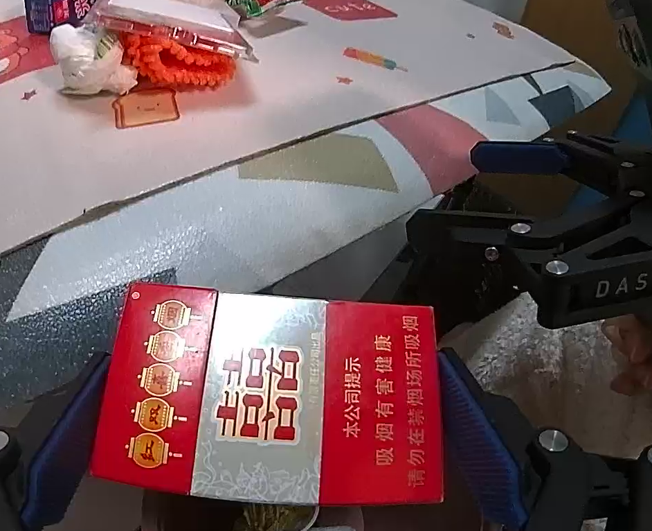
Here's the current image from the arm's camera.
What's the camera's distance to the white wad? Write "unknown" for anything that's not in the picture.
I'd say 20 cm.
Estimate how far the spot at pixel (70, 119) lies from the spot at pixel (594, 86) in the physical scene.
Approximately 56 cm.
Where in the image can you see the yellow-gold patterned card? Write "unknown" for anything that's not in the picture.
unknown
